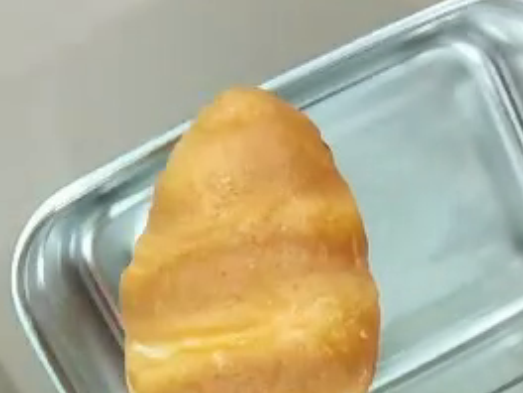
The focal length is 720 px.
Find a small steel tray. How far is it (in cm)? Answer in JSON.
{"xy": [506, 187], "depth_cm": 24.7}
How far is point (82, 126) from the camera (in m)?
0.244
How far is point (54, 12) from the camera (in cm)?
23.4
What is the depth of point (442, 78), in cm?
23.7
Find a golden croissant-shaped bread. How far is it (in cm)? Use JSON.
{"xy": [250, 316], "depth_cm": 11.7}
